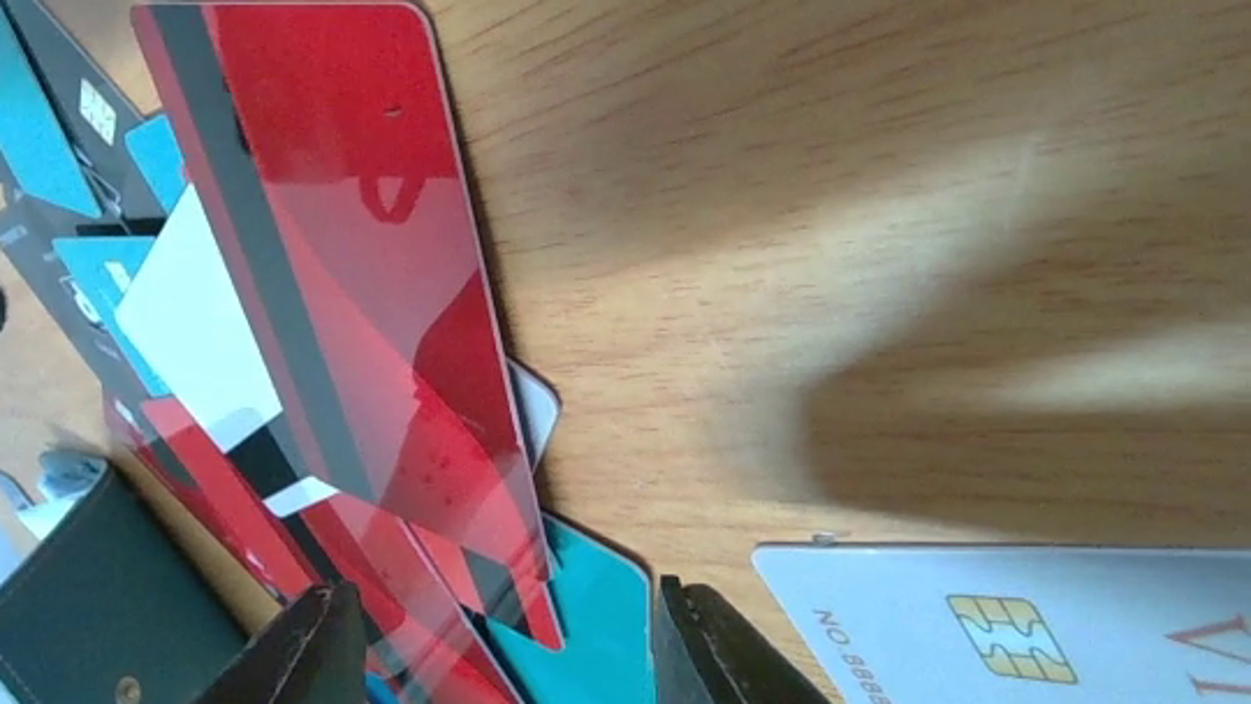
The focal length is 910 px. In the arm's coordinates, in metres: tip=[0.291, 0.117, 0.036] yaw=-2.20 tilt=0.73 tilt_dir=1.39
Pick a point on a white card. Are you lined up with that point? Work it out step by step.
White card: pixel (1062, 686)
Going straight down, the gripper lands at: (653, 467)
Error right in the image ≈ 0.047 m
Error up in the image ≈ 0.002 m
Image right, in the arm's axes = (cos(yaw), sin(yaw)) = (cos(-2.20), sin(-2.20)) = (-0.589, -0.808)
Image up, in the arm's axes = (-sin(yaw), cos(yaw)) = (0.808, -0.589)
Move = error right × image right + error up × image up = 0.047 × (-0.589, -0.808) + 0.002 × (0.808, -0.589) = (-0.026, -0.039) m
Goal = tip + move = (0.291, 0.117) + (-0.026, -0.039) = (0.265, 0.078) m
Distance to move = √((-0.026)² + (-0.039)²) = 0.047 m
Lined up (within 0.02 m)? 0.047 ≥ 0.02, so no
